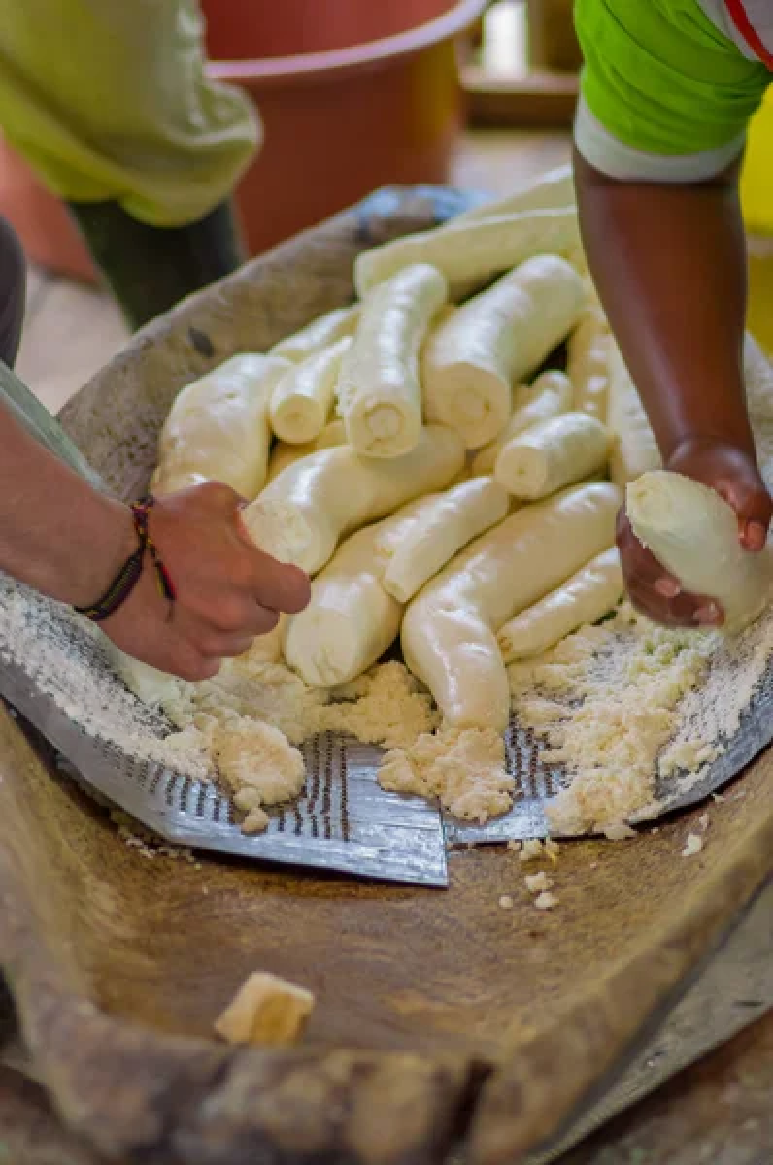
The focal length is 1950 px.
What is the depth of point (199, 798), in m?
1.000
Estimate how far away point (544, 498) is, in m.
1.196
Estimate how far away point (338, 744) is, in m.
1.093
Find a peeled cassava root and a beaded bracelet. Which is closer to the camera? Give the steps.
Peeled cassava root: at (500, 597), depth ≈ 113.5 cm
Beaded bracelet: at (133, 569), depth ≈ 92.3 cm
Depths: 92.3 < 113.5
Answer: beaded bracelet
